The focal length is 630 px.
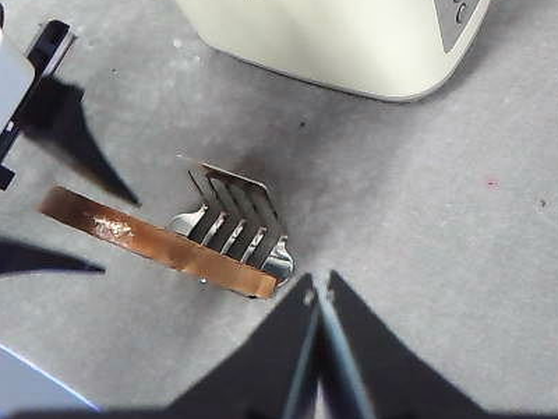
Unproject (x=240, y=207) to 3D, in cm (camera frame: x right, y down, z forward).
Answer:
(-2.9, -0.2, 47.7)

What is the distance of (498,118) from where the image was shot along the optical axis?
1.481ft

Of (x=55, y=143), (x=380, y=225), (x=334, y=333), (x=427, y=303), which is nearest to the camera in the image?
(x=334, y=333)

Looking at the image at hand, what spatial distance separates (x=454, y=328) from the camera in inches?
15.85

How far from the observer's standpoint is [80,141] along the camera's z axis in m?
0.328

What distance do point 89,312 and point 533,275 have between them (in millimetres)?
328

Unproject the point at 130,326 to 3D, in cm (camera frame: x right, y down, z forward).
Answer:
(-11.1, 8.7, 48.8)

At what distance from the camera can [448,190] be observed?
0.443 meters

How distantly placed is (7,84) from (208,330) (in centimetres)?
24.9

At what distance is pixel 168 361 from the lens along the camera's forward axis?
1.525 feet

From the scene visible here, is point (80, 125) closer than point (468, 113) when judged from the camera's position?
Yes

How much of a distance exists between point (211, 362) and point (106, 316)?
0.099m

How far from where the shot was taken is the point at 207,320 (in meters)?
0.468

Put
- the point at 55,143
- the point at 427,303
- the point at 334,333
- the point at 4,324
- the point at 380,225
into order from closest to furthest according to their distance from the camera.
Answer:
1. the point at 334,333
2. the point at 55,143
3. the point at 427,303
4. the point at 380,225
5. the point at 4,324

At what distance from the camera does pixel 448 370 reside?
0.393 meters

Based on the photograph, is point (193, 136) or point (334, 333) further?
point (193, 136)

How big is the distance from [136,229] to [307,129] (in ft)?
0.655

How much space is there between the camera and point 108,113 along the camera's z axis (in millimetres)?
590

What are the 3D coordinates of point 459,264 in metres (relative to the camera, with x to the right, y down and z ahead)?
(0.121, 0.037, 0.418)

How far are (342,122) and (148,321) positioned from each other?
0.213 meters

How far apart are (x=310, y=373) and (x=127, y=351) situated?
0.398m

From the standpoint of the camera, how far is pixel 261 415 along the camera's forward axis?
0.231ft

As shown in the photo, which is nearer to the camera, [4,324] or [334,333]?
[334,333]
